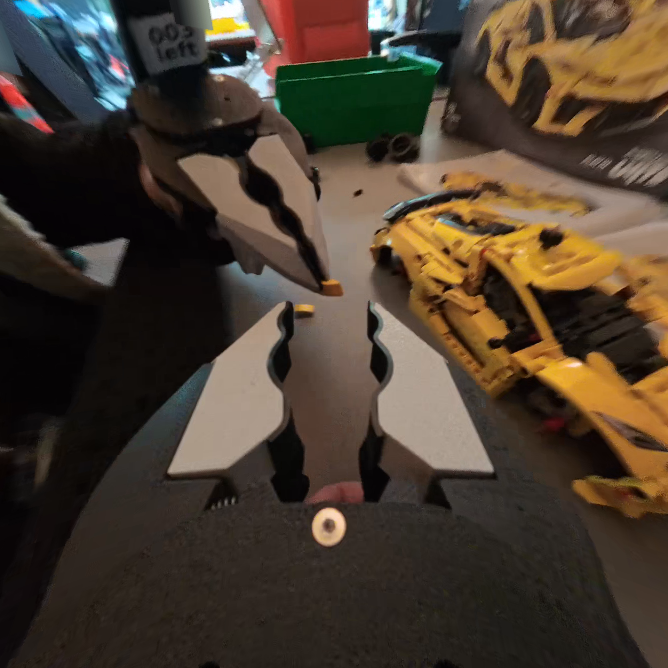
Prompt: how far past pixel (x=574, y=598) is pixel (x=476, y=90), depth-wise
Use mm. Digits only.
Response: 431

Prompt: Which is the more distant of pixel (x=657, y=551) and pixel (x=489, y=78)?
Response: pixel (x=489, y=78)

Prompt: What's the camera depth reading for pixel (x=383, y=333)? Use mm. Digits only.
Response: 109

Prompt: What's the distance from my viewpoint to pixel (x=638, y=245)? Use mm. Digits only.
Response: 262

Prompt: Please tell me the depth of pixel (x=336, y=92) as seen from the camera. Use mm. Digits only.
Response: 483

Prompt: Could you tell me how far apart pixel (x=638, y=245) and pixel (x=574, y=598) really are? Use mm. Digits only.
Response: 352

